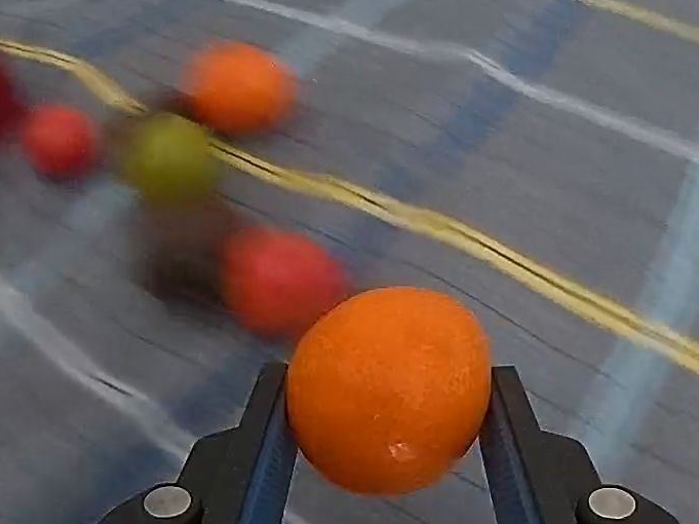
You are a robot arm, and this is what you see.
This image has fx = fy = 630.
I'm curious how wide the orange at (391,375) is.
3.5 cm.

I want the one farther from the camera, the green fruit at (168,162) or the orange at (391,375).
The green fruit.

